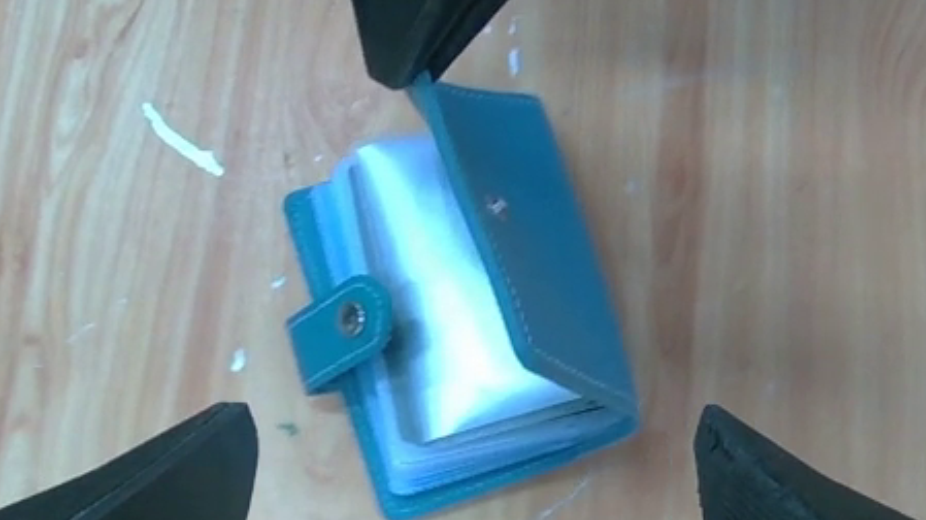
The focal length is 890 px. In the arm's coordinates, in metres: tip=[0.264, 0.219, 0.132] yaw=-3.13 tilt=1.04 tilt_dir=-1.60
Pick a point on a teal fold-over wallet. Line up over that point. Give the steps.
Teal fold-over wallet: pixel (454, 329)
Going straight down, the gripper lands at: (456, 441)
Error right in the image ≈ -0.001 m
Error up in the image ≈ 0.029 m
Image right, in the arm's axes = (cos(yaw), sin(yaw)) = (cos(-3.13), sin(-3.13)) = (-1.000, -0.012)
Image up, in the arm's axes = (-sin(yaw), cos(yaw)) = (0.012, -1.000)
Move = error right * image right + error up * image up = -0.001 * (-1.000, -0.012) + 0.029 * (0.012, -1.000) = (0.001, -0.029) m
New position = tip + move = (0.264, 0.219) + (0.001, -0.029) = (0.265, 0.190) m
Length of the move = sqrt(0.001^2 + (-0.029)^2) = 0.029 m
Already lined up (within 0.02 m)? 0.029 >= 0.02, so no
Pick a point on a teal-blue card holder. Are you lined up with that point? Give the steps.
Teal-blue card holder: pixel (491, 133)
Going straight down, the gripper lands at: (456, 441)
Error right in the image ≈ 0.008 m
Error up in the image ≈ 0.077 m
Image right, in the arm's axes = (cos(yaw), sin(yaw)) = (cos(-3.13), sin(-3.13)) = (-1.000, -0.012)
Image up, in the arm's axes = (-sin(yaw), cos(yaw)) = (0.012, -1.000)
Move = error right * image right + error up * image up = 0.008 * (-1.000, -0.012) + 0.077 * (0.012, -1.000) = (-0.007, -0.077) m
New position = tip + move = (0.264, 0.219) + (-0.007, -0.077) = (0.257, 0.142) m
Length of the move = sqrt((-0.007)^2 + (-0.077)^2) = 0.077 m
Lined up (within 0.02 m)? 0.077 >= 0.02, so no
